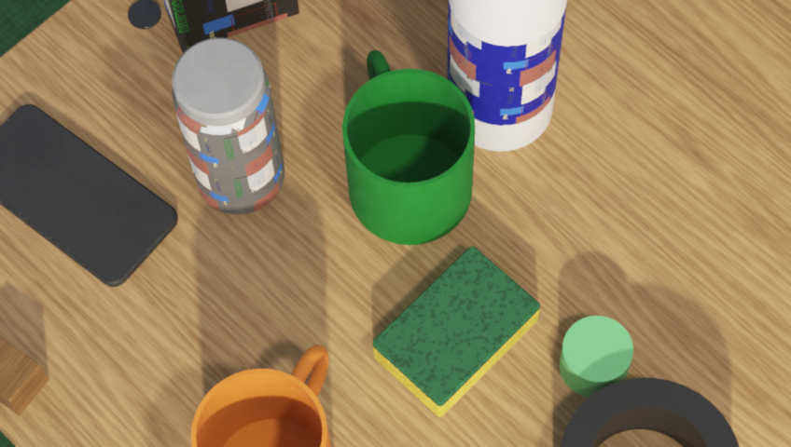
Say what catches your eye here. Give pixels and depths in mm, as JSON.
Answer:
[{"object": "block", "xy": [19, 378], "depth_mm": 1166}, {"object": "cylinder", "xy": [595, 355], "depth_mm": 1162}]

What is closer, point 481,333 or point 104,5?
point 481,333

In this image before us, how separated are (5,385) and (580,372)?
0.38 meters

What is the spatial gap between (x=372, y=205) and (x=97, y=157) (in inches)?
8.18

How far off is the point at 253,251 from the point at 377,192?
116 millimetres

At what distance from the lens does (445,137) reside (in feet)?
4.10

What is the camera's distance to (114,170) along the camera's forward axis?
1.25 meters

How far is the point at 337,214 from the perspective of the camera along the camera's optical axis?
124.4 centimetres

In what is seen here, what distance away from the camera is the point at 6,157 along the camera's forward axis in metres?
1.26

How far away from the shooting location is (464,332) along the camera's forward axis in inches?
46.29

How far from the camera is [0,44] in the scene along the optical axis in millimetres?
2388

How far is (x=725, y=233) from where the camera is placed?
1232mm

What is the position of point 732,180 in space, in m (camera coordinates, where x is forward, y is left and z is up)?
(1.248, -0.236, 0.030)

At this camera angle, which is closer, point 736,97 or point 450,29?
point 450,29

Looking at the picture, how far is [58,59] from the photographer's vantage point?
4.261 feet

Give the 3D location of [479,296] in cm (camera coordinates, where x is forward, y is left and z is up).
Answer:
(118.6, -5.6, -4.9)

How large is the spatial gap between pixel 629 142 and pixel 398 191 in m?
0.20

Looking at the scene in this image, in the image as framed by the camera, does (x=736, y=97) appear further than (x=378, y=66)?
Yes
